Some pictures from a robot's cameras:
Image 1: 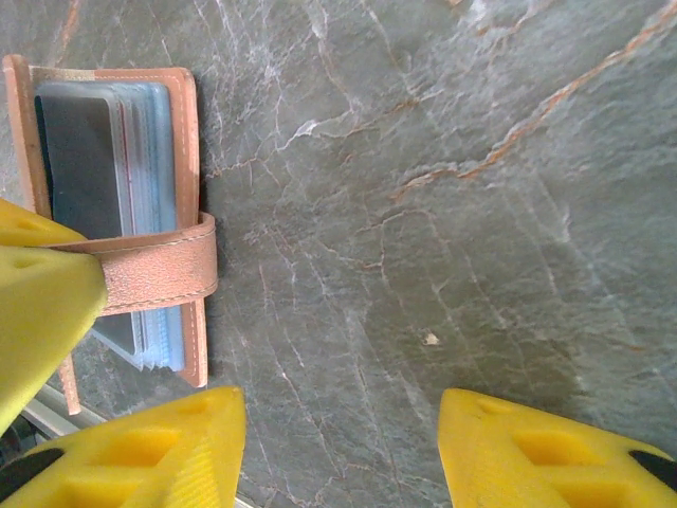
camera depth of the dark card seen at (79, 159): 12.0 centimeters
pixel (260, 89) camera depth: 10.5 centimeters
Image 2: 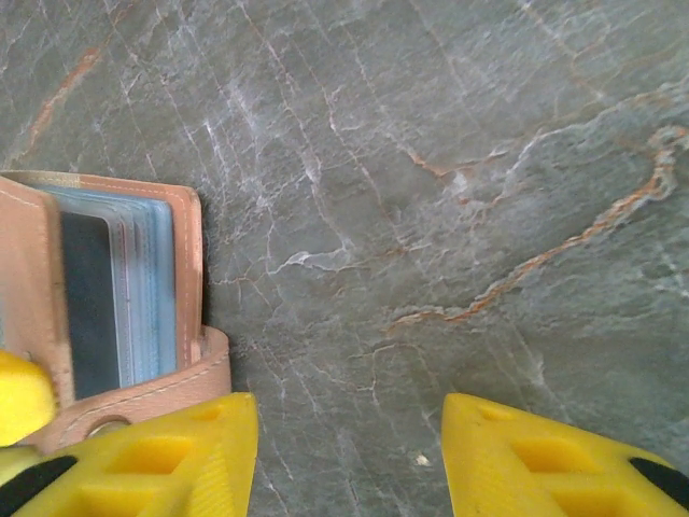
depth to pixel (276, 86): 10.2 centimeters
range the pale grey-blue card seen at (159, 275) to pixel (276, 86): 6.2 centimeters
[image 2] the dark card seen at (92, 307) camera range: 11.0 centimeters
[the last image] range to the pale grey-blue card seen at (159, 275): 12.0 centimeters
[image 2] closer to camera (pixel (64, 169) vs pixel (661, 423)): pixel (661, 423)
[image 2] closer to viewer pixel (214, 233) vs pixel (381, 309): pixel (381, 309)
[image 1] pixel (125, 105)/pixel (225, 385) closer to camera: pixel (125, 105)
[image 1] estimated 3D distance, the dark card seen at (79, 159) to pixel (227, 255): 5.1 centimeters
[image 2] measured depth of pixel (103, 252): 11.2 centimeters
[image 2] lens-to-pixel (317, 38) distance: 9.5 centimeters
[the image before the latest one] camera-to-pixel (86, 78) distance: 12.4 centimeters
